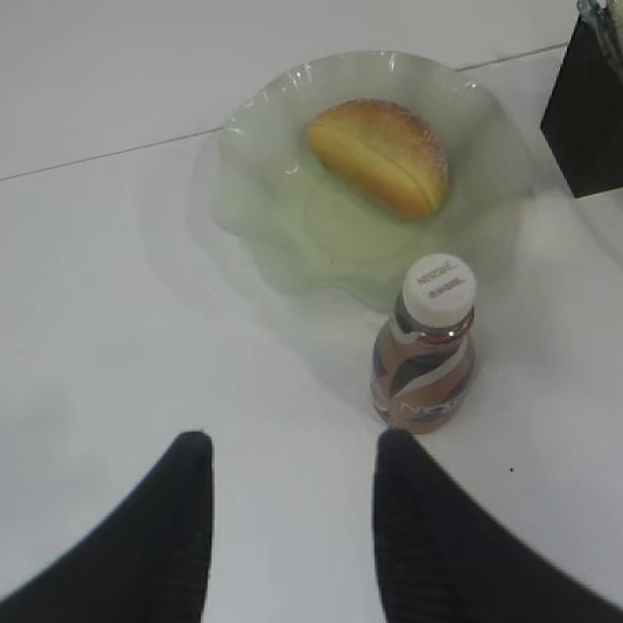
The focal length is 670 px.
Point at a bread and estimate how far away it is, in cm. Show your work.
Position in the image: (379, 153)
Endpoints: (326, 109), (447, 196)
Size in the image = √((447 - 326)² + (196 - 109)²) = 149 px
Actual size ≈ 11.1 cm
Distance = focal length · actual size / size in the image = 670 · 11.1 / 149 = 49.9 cm
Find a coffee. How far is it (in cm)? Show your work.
Position in the image: (426, 346)
Endpoints: (375, 344), (473, 344)
Size in the image = 473 - 375 = 98 px
Actual size ≈ 5.2 cm
Distance = focal length · actual size / size in the image = 670 · 5.2 / 98 = 35.6 cm
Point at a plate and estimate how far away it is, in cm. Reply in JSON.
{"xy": [252, 201], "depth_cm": 49.3}
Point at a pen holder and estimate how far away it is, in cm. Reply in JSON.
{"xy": [620, 122], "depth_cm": 42.9}
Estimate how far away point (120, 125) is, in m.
0.580
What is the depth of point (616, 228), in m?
0.489
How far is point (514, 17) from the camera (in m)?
0.588
